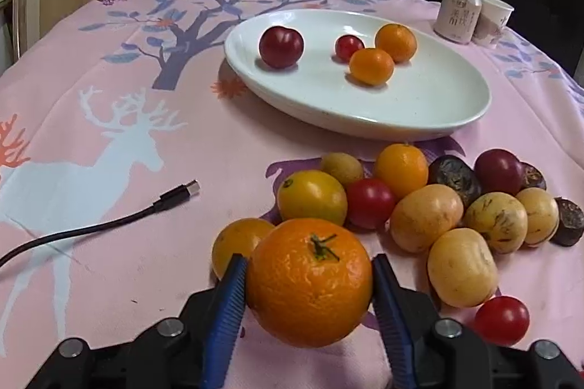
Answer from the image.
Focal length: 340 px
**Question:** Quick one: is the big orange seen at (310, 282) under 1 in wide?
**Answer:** no

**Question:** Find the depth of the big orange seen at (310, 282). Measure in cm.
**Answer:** 9.9 cm

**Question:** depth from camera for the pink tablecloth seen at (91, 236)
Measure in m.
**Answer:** 0.166 m

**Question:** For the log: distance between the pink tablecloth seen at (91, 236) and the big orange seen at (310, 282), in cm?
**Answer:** 14.2 cm

